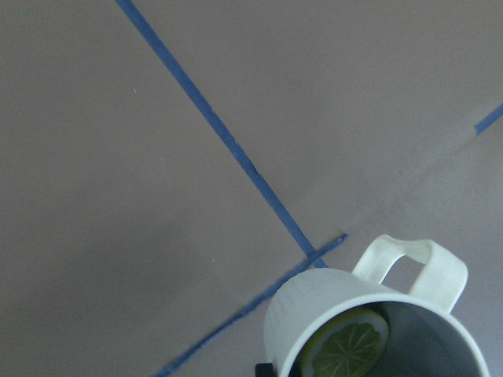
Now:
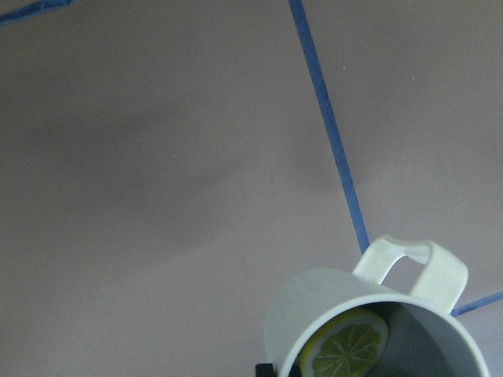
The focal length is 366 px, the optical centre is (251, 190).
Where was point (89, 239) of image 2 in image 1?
out of view
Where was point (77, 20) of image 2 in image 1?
out of view
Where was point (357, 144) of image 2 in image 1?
out of view
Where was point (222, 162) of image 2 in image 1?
out of view
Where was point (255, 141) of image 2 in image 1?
out of view
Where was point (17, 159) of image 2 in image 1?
out of view
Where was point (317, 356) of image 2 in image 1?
moved
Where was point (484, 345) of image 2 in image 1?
out of view
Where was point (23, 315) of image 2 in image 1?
out of view
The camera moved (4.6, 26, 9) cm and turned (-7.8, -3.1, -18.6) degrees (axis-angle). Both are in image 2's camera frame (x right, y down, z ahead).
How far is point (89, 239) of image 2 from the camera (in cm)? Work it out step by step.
Match in image 1: out of view, so can't triangulate
Depth ≈ 32.9 cm
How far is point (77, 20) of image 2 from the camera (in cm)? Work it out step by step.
Match in image 1: out of view, so can't triangulate
Depth ≈ 27.7 cm
